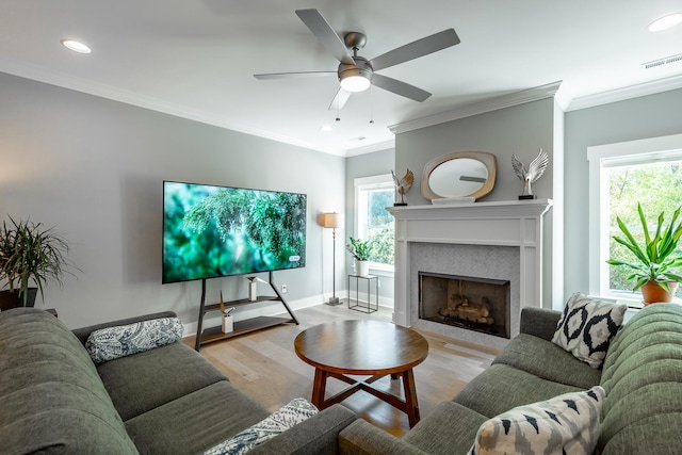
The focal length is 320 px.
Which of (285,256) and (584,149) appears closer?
(584,149)

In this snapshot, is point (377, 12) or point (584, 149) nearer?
point (377, 12)

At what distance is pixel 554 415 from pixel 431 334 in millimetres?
3156

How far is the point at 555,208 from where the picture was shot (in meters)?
3.13

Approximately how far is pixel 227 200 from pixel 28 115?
1789 millimetres

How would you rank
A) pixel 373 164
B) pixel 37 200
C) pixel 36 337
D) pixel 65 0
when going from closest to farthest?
pixel 36 337 < pixel 65 0 < pixel 37 200 < pixel 373 164

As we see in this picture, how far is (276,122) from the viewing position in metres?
4.07

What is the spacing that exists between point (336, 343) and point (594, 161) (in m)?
3.10

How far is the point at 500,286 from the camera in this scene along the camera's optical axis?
11.4 feet

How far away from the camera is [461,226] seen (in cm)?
361

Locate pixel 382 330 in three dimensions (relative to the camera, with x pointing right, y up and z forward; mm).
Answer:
(326, -821, 2561)

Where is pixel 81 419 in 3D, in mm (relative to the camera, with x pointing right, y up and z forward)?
(-635, -469, 788)

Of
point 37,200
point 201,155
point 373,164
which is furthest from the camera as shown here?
point 373,164

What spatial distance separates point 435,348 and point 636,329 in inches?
79.1

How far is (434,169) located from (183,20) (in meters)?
2.84

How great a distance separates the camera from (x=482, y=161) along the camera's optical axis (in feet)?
11.4

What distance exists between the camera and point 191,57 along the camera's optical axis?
100 inches

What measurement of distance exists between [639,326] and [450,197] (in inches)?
88.0

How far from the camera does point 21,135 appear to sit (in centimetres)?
274

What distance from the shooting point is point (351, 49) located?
7.76ft

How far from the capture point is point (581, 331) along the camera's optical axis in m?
2.04

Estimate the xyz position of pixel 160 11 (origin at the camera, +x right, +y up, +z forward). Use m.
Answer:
(-1.13, 1.35, 2.01)

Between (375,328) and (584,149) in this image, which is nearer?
(375,328)
